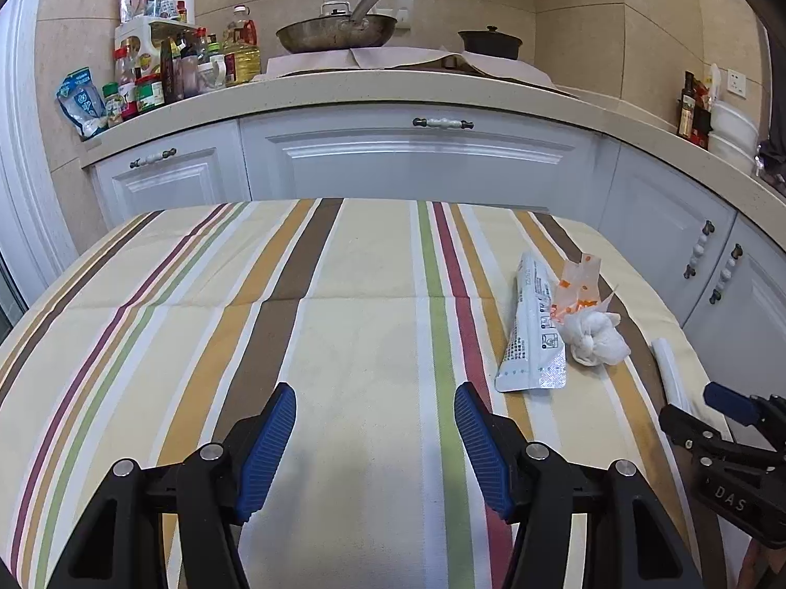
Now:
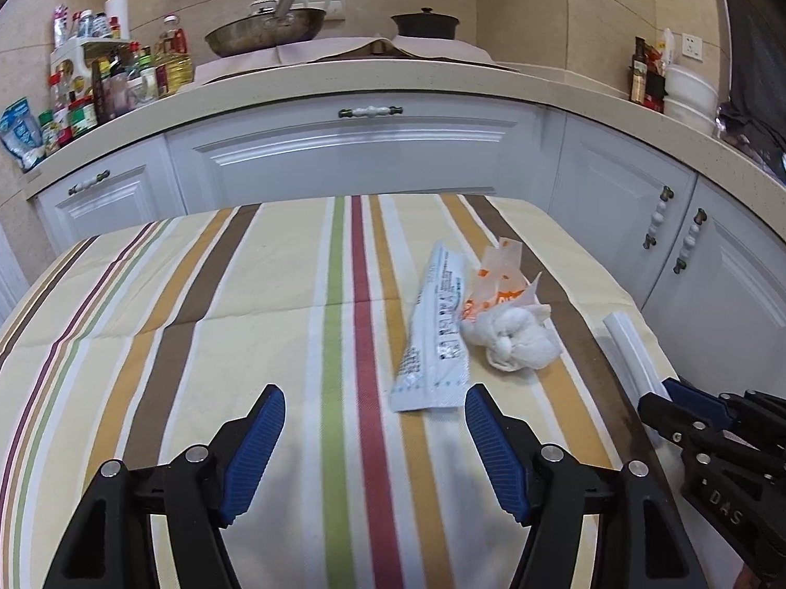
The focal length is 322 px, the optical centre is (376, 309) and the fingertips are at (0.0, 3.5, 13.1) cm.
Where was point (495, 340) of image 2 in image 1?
[581, 338]
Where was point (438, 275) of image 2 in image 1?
[532, 280]
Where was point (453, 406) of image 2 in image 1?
[551, 388]
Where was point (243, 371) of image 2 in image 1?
[353, 351]
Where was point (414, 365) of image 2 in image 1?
[520, 353]
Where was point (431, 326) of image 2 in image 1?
[534, 320]
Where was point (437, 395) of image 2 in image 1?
[540, 378]
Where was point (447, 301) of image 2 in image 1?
[543, 302]
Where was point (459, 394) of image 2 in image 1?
[558, 377]
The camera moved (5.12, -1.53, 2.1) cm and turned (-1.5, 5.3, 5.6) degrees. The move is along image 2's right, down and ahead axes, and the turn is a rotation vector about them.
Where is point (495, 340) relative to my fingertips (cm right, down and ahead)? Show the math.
Match in image 1: (581, 338)
Lens distortion: too large to triangulate
Depth ≈ 16.7 cm
Right of the camera ≈ 6.5 cm
Down from the camera ≈ 1.7 cm
From the fingertips = (right, down, depth) − fingertips = (6.5, 1.7, 16.7) − (0.0, 3.5, 13.1) = (6.5, -1.8, 3.6) cm
Would closing now pinch that exact spot? no
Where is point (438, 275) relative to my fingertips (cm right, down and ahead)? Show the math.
Match in image 1: (532, 280)
Lens distortion: too large to triangulate
Depth ≈ 20.7 cm
Right of the camera = (x − centre x) × depth / focal length = (438 − 376) × 20.7 / 322 = 4.0 cm
Down from the camera = (y − centre y) × depth / focal length = (275 − 309) × 20.7 / 322 = -2.2 cm
From the fingertips = (right, down, depth) − fingertips = (4.0, -2.2, 20.7) − (0.0, 3.5, 13.1) = (4.0, -5.7, 7.6) cm
Would closing now pinch that exact spot? no
